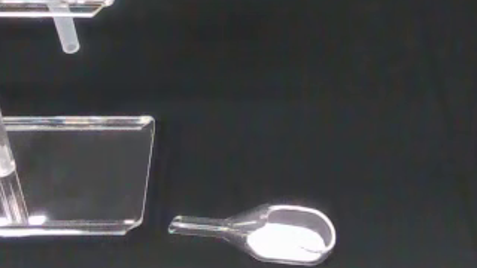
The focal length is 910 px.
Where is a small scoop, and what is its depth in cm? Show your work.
Location: (272, 233)
Edges: (170, 224), (335, 238)
Span in the image = √((335 − 170)² + (238 − 224)²) = 166 px
Physical span ≈ 10.8 cm
Distance from the camera = focal length × physical span / span in the image = 910 × 10.8 / 166 = 59.2 cm
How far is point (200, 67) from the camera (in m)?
0.711
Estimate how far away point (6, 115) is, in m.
0.673
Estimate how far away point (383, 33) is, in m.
0.742
